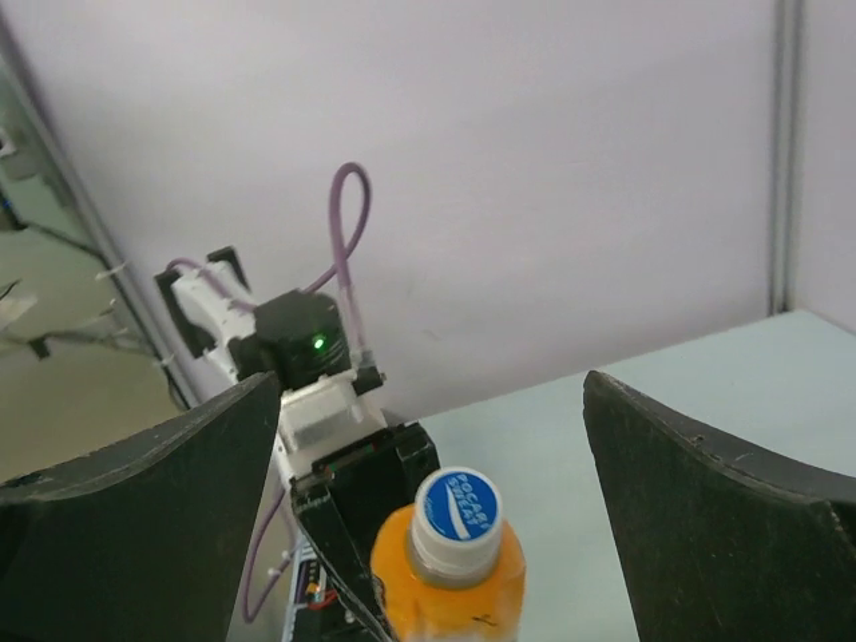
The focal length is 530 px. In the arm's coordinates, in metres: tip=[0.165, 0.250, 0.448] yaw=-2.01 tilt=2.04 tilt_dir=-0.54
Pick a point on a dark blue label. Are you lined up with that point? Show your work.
Dark blue label: pixel (459, 498)
Where the gripper would land, going straight down: (468, 533)
Offset right in the picture ≈ -0.001 m
Offset up in the picture ≈ 0.011 m
Picture right, in the arm's axes = (cos(yaw), sin(yaw)) = (cos(-2.01), sin(-2.01)) = (-0.425, -0.905)
Picture up, in the arm's axes = (-sin(yaw), cos(yaw)) = (0.905, -0.425)
Move = offset right · picture right + offset up · picture up = -0.001 · (-0.425, -0.905) + 0.011 · (0.905, -0.425) = (0.010, -0.004) m
New position = tip + move = (0.165, 0.250) + (0.010, -0.004) = (0.175, 0.246) m
Length of the move = √(0.010² + (-0.004)²) = 0.011 m
Lined up (within 0.02 m)? 0.011 < 0.02, so yes
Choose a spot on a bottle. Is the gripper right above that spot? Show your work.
Bottle: pixel (447, 554)
Where the gripper would land, going straight down: (468, 533)
Offset right in the picture ≈ -0.007 m
Offset up in the picture ≈ -0.003 m
Picture right, in the arm's axes = (cos(yaw), sin(yaw)) = (cos(-2.01), sin(-2.01)) = (-0.425, -0.905)
Picture up, in the arm's axes = (-sin(yaw), cos(yaw)) = (0.905, -0.425)
Move = offset right · picture right + offset up · picture up = -0.007 · (-0.425, -0.905) + (-0.003) · (0.905, -0.425) = (0.000, 0.008) m
New position = tip + move = (0.165, 0.250) + (0.000, 0.008) = (0.165, 0.258) m
Length of the move = √(0.000² + 0.008²) = 0.008 m
Lined up (within 0.02 m)? 0.008 < 0.02, so yes
